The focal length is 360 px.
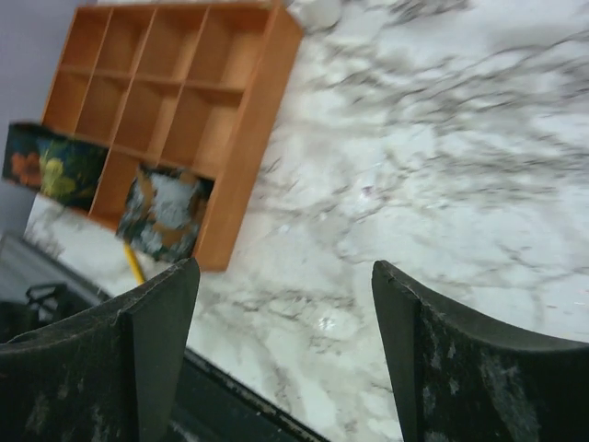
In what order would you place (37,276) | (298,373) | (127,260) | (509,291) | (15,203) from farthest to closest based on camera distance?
(15,203) > (37,276) > (127,260) > (298,373) > (509,291)

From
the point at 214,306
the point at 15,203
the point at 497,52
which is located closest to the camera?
the point at 497,52

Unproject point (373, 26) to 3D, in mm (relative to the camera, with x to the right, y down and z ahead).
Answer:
(70, -182, 330)

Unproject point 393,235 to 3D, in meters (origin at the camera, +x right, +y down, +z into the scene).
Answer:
(0.079, 0.010, 0.296)

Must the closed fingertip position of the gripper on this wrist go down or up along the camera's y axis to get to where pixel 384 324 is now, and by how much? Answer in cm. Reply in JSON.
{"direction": "down", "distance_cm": 1.8}

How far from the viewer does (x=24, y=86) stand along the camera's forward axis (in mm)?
532

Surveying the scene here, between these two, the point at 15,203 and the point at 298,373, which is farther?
the point at 15,203

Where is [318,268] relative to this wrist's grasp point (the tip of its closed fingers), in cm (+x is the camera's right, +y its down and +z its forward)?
(2.5, 2.1, 17.4)

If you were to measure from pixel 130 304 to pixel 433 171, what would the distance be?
0.830 ft

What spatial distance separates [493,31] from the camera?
28.1 cm

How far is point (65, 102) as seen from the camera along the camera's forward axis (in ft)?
1.64

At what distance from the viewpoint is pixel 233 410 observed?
1.128ft

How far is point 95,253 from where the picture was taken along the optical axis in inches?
18.71

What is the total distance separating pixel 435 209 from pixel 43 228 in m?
0.56

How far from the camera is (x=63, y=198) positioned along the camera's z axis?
39.6cm

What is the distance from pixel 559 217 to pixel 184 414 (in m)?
0.38

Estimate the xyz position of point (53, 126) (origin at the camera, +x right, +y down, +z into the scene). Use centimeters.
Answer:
(-33.6, -13.4, 49.1)

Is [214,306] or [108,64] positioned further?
[108,64]

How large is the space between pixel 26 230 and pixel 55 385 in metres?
0.63

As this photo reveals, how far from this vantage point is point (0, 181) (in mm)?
547

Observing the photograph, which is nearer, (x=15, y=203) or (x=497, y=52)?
(x=497, y=52)

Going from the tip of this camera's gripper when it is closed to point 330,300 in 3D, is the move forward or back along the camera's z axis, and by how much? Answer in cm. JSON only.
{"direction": "forward", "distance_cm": 16.5}

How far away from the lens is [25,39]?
1.704ft

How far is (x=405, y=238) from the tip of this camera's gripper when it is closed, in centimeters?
17.0

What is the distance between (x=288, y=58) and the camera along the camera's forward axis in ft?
1.17

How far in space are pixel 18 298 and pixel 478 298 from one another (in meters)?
0.63

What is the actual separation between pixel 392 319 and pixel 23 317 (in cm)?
38.5
